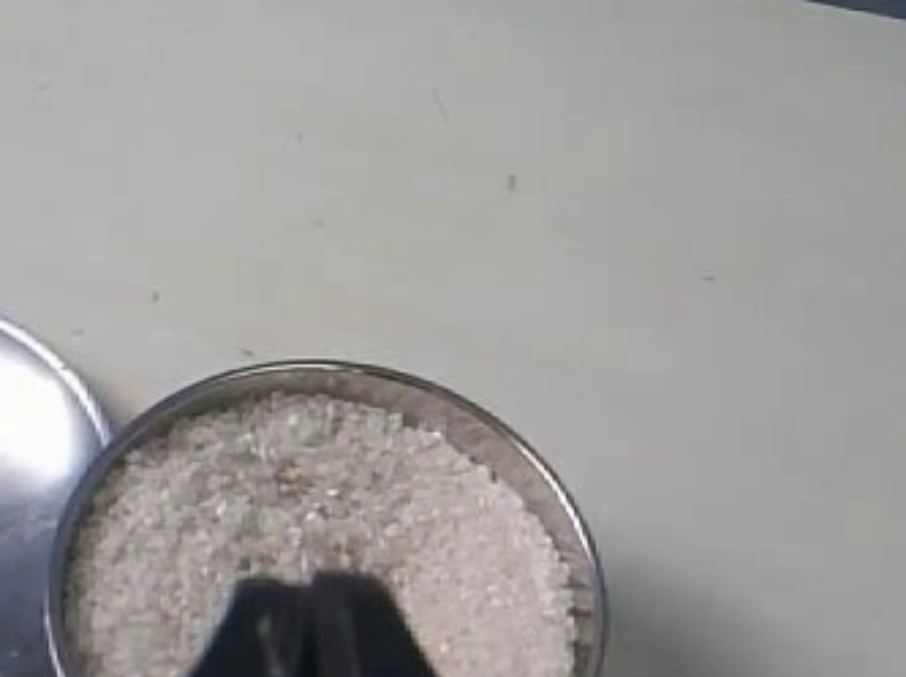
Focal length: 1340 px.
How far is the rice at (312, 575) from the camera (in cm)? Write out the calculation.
Actual size ≈ 12.7 cm
Edges: (71, 559), (570, 593)
Size in the image = sqrt((570 - 71)^2 + (593 - 559)^2) = 500 px
Distance = focal length * actual size / size in the image = 1340 * 12.7 / 500 = 34.0 cm
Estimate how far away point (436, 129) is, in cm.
56.3
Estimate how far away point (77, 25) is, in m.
0.598
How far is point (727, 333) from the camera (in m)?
0.489
